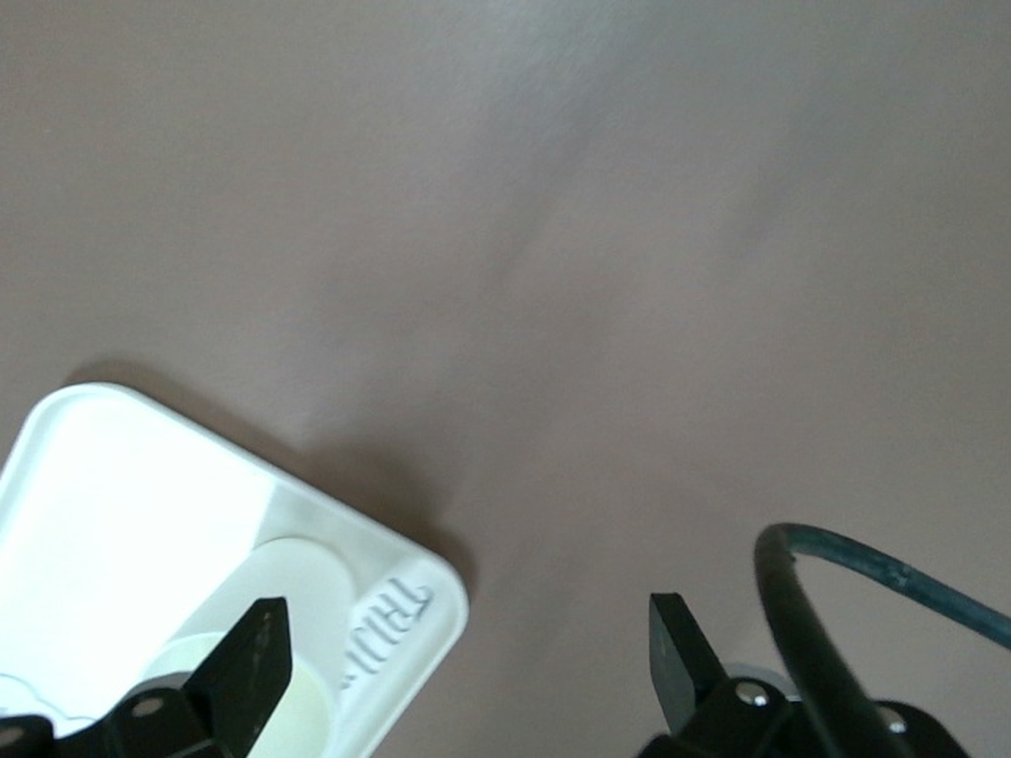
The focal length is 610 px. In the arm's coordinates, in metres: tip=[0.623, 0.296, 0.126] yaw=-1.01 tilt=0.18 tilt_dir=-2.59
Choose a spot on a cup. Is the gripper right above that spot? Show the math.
Cup: pixel (318, 592)
Where the gripper would land: (483, 428)
Gap right in the image ≈ -0.076 m
Gap up in the image ≈ -0.069 m
Image right, in the arm's axes = (cos(yaw), sin(yaw)) = (cos(-1.01), sin(-1.01)) = (0.532, -0.847)
Image up, in the arm's axes = (-sin(yaw), cos(yaw)) = (0.847, 0.532)
Move = gap right × image right + gap up × image up = -0.076 × (0.532, -0.847) + (-0.069) × (0.847, 0.532) = (-0.099, 0.028) m
New position = tip + move = (0.623, 0.296) + (-0.099, 0.028) = (0.524, 0.324) m
Distance to move = √((-0.099)² + 0.028²) = 0.103 m
Lined up (within 0.02 m)? 0.103 ≥ 0.02, so no
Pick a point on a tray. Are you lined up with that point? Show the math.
Tray: pixel (144, 491)
Where the gripper would land: (483, 428)
Gap right in the image ≈ -0.162 m
Gap up in the image ≈ -0.028 m
Image right, in the arm's axes = (cos(yaw), sin(yaw)) = (cos(-1.01), sin(-1.01)) = (0.532, -0.847)
Image up, in the arm's axes = (-sin(yaw), cos(yaw)) = (0.847, 0.532)
Move = gap right × image right + gap up × image up = -0.162 × (0.532, -0.847) + (-0.028) × (0.847, 0.532) = (-0.110, 0.122) m
New position = tip + move = (0.623, 0.296) + (-0.110, 0.122) = (0.513, 0.418) m
Distance to move = √((-0.110)² + 0.122²) = 0.164 m
Lined up (within 0.02 m)? 0.164 ≥ 0.02, so no
